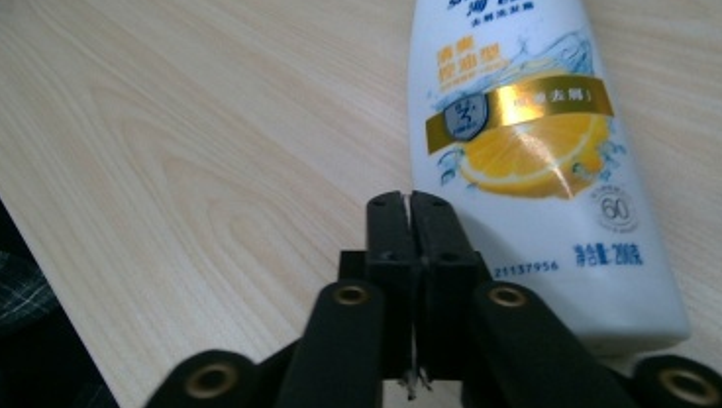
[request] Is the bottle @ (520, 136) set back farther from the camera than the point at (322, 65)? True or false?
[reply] False
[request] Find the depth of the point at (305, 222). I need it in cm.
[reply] 15.9 centimeters
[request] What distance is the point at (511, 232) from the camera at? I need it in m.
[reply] 0.104 meters
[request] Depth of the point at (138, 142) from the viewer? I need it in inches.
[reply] 8.0 inches
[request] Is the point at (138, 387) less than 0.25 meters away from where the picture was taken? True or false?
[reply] True
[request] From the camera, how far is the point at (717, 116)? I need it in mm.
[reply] 134 millimeters
